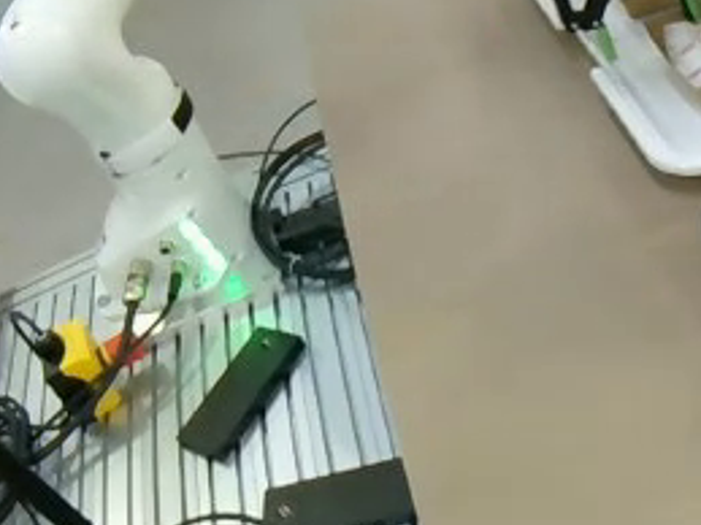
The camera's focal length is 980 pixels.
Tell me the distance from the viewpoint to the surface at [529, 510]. I'd estimate 580 mm.
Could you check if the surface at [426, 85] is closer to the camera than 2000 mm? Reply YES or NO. YES
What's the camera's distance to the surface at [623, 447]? About 583 mm from the camera.
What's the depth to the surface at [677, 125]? About 774 mm.
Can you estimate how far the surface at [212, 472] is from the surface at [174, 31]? About 2896 mm apart.
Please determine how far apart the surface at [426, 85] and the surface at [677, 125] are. 281 mm
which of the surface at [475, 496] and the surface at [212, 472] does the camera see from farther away The surface at [212, 472] is deeper.
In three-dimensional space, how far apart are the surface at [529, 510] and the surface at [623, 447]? Looks like 71 mm.
